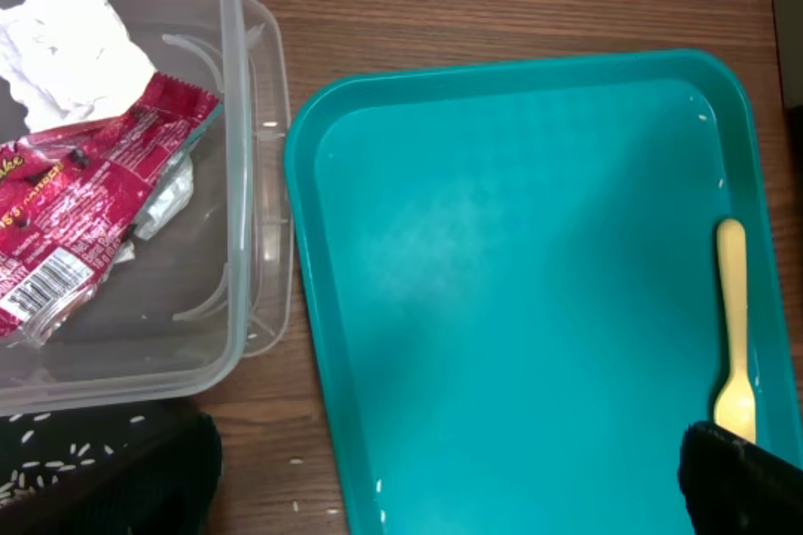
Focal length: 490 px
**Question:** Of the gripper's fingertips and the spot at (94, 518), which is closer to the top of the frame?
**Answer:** The gripper's fingertips are nearer the top of the frame than the spot at (94, 518).

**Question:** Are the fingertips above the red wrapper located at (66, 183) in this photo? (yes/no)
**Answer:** No.

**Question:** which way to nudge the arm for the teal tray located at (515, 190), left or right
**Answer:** Right, no doubt.

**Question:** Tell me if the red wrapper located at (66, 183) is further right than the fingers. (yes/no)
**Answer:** No.

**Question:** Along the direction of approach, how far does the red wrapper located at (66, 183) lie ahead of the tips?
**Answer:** Looks like 12.5 cm.

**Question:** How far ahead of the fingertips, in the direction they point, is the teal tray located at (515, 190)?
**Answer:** Still 21.4 cm.

